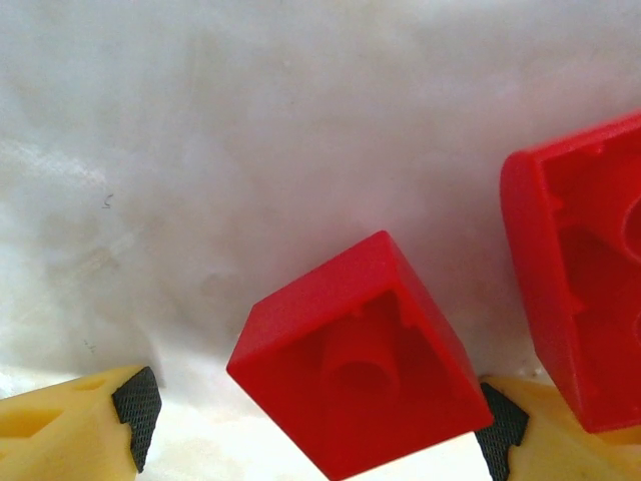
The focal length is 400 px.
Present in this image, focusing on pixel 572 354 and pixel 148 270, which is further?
pixel 148 270

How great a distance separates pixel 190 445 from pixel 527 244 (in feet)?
0.320

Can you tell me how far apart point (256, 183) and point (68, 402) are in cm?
5.3

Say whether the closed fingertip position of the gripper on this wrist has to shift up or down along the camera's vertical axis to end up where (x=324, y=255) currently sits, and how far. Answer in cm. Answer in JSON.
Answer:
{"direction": "up", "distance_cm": 3.2}

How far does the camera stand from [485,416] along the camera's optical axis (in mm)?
64

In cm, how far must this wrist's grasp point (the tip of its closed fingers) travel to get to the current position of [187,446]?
4.3

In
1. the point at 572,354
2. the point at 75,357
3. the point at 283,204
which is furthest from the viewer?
the point at 75,357

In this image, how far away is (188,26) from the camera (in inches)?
2.56

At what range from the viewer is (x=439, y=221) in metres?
0.074

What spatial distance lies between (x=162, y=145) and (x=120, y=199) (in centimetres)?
1.5

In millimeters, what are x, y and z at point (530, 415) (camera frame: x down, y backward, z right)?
(32, -73, 41)

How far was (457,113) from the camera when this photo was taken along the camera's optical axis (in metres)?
0.066

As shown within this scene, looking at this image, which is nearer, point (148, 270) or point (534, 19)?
point (534, 19)

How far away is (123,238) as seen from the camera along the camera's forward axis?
0.270ft

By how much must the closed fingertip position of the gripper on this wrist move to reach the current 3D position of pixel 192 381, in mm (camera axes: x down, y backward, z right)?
(0, -3, -31)

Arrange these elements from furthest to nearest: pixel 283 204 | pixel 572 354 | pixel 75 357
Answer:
pixel 75 357, pixel 283 204, pixel 572 354

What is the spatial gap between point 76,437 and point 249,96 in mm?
64

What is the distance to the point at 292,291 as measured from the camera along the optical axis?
7.6 cm

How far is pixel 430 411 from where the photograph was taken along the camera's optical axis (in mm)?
66

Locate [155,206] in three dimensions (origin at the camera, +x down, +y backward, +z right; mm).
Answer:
(-7, -79, -32)

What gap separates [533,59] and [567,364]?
0.048m

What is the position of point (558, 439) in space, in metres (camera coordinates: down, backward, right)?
(0.033, -0.065, 0.041)

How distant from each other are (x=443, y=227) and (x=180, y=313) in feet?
0.194

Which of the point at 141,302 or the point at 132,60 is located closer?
the point at 132,60

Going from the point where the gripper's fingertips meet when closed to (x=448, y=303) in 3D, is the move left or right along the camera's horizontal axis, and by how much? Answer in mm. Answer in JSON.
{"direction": "right", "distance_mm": 27}

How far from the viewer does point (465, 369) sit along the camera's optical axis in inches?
2.54

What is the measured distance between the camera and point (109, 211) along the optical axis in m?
0.080
